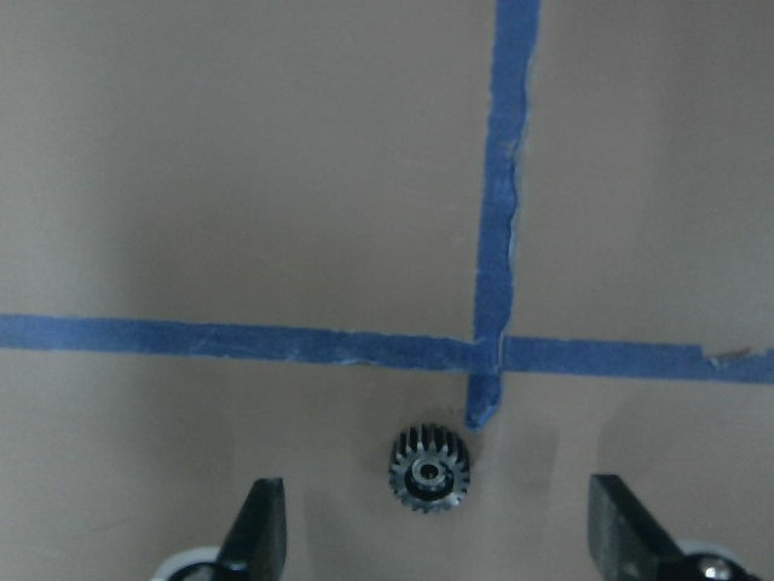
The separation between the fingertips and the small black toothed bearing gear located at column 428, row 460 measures 1.6 centimetres.
